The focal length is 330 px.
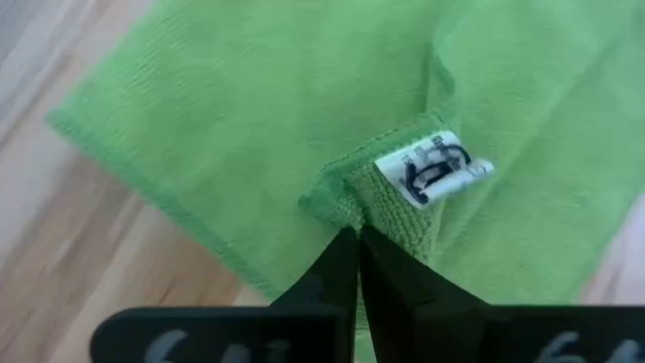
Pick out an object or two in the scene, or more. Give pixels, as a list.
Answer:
- white label [434, 168]

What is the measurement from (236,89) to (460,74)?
8.8cm

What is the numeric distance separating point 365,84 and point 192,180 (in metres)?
0.073

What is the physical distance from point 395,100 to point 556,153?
7.3cm

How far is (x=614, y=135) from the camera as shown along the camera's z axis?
0.140 metres

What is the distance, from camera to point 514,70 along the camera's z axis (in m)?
0.135

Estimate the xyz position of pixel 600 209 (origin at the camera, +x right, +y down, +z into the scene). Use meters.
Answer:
(0.116, 0.010, 0.136)

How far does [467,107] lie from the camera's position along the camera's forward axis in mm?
130

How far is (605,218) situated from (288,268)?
13.3 cm

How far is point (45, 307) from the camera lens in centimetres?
10.5

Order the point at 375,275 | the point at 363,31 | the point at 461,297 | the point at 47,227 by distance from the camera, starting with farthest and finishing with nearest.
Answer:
the point at 363,31 → the point at 47,227 → the point at 375,275 → the point at 461,297

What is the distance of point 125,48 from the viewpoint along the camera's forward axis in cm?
11.4

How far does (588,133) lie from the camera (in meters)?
0.138

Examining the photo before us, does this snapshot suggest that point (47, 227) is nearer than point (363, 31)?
Yes

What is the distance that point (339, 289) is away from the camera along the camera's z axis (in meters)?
0.064

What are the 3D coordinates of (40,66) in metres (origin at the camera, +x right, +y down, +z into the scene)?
(-0.098, -0.041, 0.111)

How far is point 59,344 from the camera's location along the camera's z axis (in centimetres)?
10.4

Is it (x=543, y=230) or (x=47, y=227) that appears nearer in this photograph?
(x=47, y=227)
